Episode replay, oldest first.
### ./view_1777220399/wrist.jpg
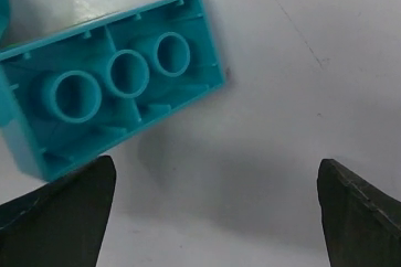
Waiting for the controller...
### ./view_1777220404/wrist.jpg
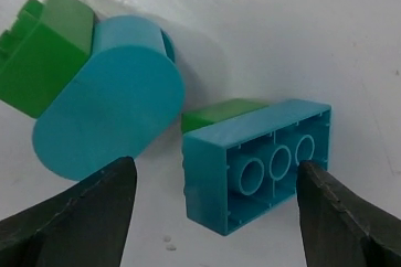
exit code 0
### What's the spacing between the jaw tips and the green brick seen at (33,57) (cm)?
~7.0 centimeters.

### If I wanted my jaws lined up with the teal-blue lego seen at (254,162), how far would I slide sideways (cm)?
Right: 1.4 centimeters.

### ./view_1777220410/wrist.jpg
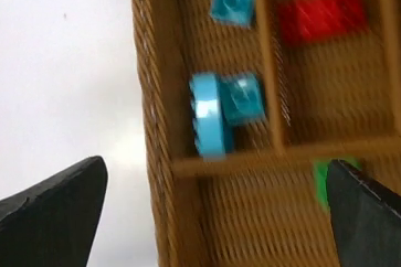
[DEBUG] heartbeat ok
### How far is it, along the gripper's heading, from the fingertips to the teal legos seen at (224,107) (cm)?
~14.9 centimeters.

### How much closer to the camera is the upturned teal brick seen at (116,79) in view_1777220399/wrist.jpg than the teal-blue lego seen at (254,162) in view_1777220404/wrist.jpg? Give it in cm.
2.8 centimeters.

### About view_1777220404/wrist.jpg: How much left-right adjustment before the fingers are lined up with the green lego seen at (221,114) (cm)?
Right: 0.2 centimeters.

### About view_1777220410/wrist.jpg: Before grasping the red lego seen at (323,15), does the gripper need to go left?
No.

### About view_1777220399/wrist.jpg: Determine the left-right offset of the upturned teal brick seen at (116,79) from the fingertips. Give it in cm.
Left: 2.6 centimeters.

